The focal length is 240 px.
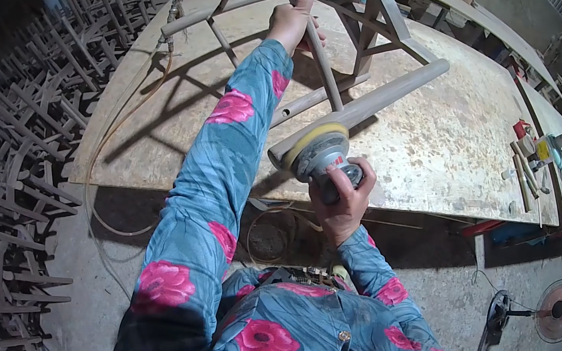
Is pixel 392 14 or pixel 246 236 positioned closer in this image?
pixel 392 14

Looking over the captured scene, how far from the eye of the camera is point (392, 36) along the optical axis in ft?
1.775

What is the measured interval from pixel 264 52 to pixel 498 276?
2146 mm

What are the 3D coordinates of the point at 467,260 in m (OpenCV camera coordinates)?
(1.348, 0.563, 1.267)

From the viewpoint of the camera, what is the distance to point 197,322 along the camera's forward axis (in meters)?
0.150

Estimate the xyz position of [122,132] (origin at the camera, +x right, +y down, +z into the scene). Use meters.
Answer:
(-0.525, -0.159, 0.676)

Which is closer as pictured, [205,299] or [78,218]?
[205,299]

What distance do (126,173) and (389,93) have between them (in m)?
0.709

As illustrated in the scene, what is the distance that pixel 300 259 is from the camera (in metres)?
1.265

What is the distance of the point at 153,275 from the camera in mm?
164

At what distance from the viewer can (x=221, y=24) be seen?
897mm

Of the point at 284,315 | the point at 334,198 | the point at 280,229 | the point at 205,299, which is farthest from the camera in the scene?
the point at 280,229

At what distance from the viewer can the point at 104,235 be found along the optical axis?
1.212 metres

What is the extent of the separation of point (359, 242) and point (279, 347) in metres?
0.230

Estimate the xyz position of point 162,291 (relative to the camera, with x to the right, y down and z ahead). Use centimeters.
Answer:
(-9.0, 8.5, 15.0)

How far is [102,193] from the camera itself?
1290mm

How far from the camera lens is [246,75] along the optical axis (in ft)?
0.867

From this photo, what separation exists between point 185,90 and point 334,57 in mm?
560

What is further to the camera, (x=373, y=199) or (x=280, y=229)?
(x=280, y=229)

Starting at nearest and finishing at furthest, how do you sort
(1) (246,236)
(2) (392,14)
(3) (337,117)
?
(3) (337,117) → (2) (392,14) → (1) (246,236)

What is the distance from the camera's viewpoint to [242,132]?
25.0 centimetres

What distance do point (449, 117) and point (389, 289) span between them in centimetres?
78.8

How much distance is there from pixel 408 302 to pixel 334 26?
1078mm
